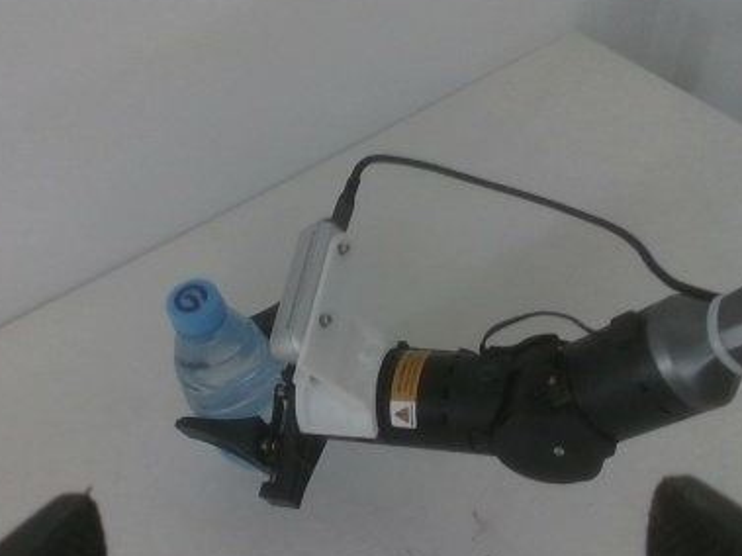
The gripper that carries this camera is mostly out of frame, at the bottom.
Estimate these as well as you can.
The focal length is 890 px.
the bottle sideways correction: 7.1 centimetres left.
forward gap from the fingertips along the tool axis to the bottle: 36.0 centimetres.
